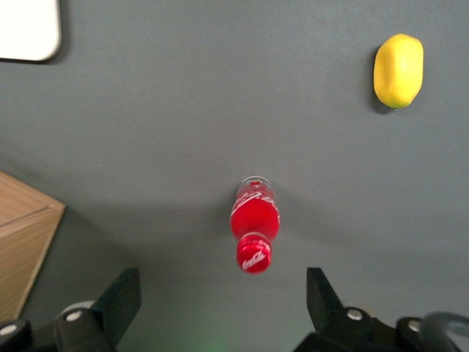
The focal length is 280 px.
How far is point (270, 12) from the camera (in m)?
0.349
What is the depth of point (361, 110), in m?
0.369
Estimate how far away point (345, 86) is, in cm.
36.3
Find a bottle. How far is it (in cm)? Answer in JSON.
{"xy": [254, 213], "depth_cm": 25.4}
